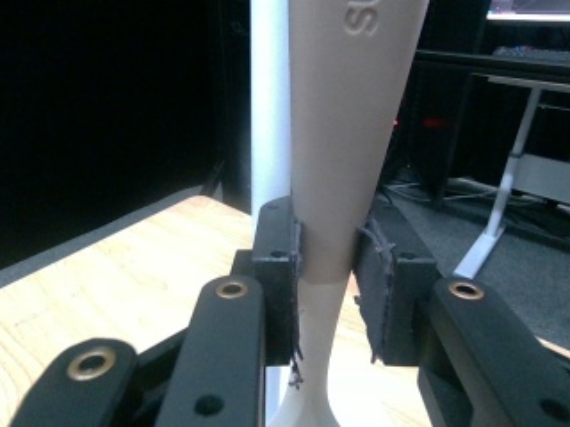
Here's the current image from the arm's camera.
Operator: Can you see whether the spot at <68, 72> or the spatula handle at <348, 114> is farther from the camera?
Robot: the spot at <68, 72>
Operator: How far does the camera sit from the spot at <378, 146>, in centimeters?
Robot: around 7.7 cm
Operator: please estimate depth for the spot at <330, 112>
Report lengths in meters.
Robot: around 0.072 m
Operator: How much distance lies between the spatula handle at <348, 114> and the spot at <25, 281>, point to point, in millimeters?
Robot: around 551 mm
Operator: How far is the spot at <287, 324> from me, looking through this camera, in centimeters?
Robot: around 8.0 cm
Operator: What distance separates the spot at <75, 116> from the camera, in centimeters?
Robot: around 133.0 cm
